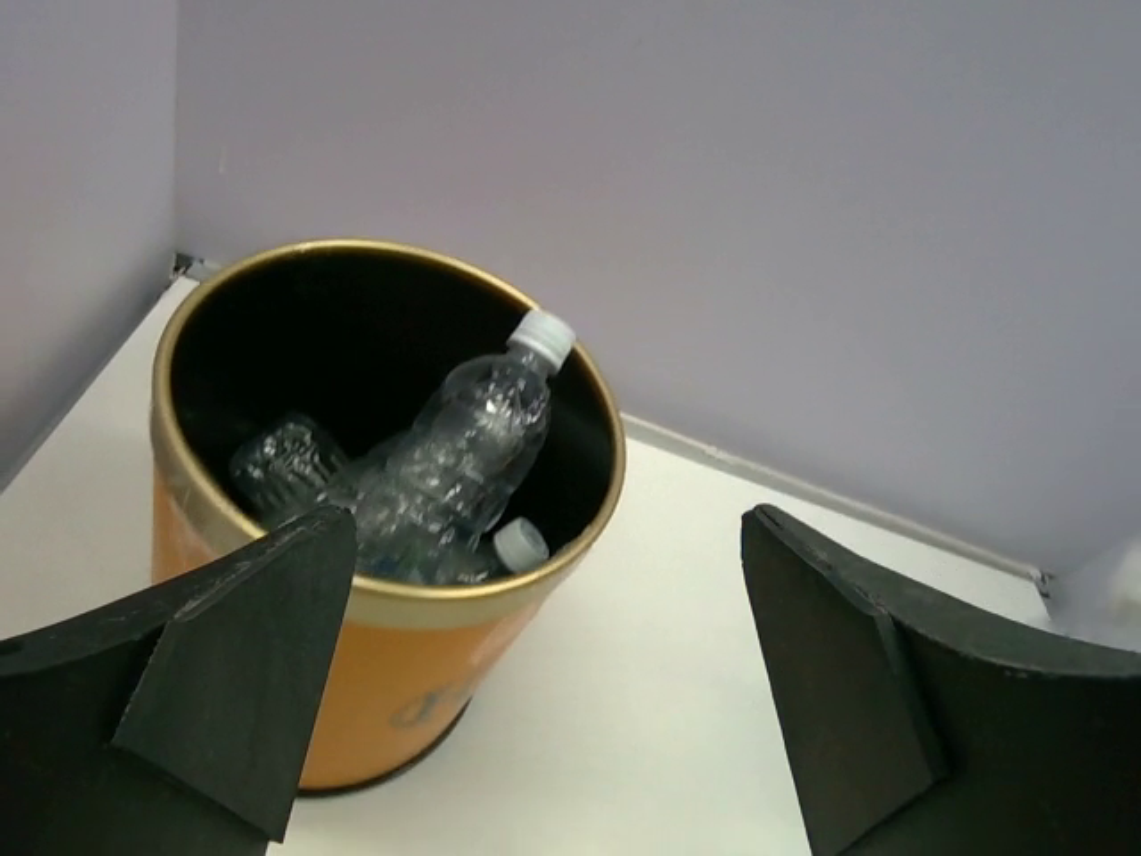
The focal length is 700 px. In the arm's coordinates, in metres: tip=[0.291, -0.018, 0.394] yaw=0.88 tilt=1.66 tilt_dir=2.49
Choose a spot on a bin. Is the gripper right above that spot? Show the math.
Bin: pixel (402, 705)
Going straight down, the gripper lands: below the image
Offset right in the image ≈ 0.014 m
Offset up in the image ≈ 0.056 m
Image right, in the arm's axes = (cos(yaw), sin(yaw)) = (cos(0.88), sin(0.88)) = (0.637, 0.771)
Image up, in the arm's axes = (-sin(yaw), cos(yaw)) = (-0.771, 0.637)
Move = offset right · image right + offset up · image up = 0.014 · (0.637, 0.771) + 0.056 · (-0.771, 0.637) = (-0.034, 0.046) m
Goal = tip + move = (0.291, -0.018) + (-0.034, 0.046) = (0.257, 0.028) m
Length of the move = √((-0.034)² + 0.046²) = 0.057 m
Lined up (within 0.02 m)? 0.057 ≥ 0.02, so no
